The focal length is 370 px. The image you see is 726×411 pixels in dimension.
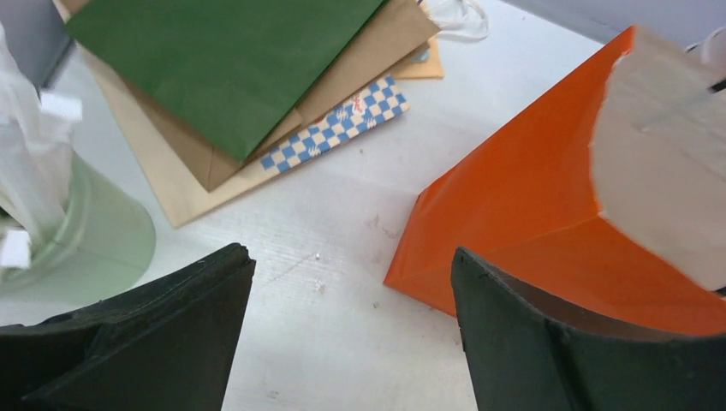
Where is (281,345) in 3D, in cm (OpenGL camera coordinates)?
(-7.5, -12.8, -34.9)

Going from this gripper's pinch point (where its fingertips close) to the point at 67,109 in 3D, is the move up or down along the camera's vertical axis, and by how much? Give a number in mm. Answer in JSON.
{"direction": "up", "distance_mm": 62}

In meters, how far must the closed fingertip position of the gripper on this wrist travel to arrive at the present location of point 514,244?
0.09

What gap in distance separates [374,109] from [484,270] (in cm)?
32.0

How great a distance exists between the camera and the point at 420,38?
406 millimetres

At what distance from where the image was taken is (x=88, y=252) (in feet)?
0.74

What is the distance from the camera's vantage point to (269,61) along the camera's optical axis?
35.6 centimetres

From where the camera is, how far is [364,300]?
0.38 m

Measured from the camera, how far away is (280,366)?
0.34m

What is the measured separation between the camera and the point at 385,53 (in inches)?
15.65

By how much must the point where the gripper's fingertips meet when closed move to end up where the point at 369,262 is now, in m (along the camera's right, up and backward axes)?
(0.014, -0.038, -0.240)

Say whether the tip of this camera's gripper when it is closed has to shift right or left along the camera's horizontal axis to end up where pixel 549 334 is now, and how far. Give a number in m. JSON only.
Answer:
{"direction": "right", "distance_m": 0.040}

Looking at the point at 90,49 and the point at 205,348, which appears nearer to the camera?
the point at 205,348

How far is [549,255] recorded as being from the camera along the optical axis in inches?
6.95

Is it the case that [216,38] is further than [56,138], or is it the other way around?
[216,38]

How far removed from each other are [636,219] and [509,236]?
196mm

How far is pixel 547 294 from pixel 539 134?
135 millimetres

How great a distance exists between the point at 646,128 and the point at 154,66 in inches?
15.43

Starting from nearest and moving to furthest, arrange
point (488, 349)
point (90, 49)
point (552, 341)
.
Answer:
point (552, 341) < point (488, 349) < point (90, 49)

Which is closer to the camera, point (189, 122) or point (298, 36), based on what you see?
point (189, 122)

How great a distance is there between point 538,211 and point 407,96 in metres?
0.31

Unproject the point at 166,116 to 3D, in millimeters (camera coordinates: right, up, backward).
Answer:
(-190, 91, -360)

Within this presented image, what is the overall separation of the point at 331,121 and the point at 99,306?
13.14 inches

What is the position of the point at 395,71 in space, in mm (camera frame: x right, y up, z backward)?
(42, 168, -448)

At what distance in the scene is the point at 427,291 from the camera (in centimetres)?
33.7

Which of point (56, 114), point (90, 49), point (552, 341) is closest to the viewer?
point (552, 341)

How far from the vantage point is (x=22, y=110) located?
152 mm
